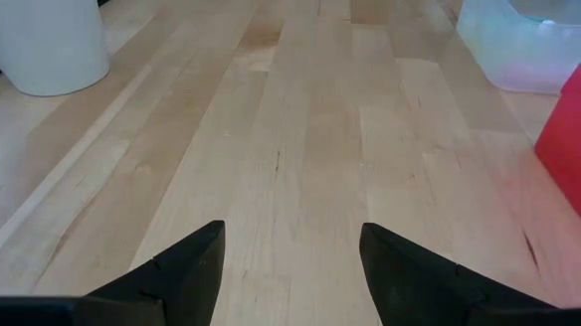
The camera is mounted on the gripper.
how far to strafe and how far to raise or lower to aim at the white pot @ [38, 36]
[centimeters] Round it. Reply in plain English.
21 cm left and 8 cm up, roughly.

please estimate depth for the white pot
[centimeters] Round it. Reply in plain English.
Estimated at 27 cm.

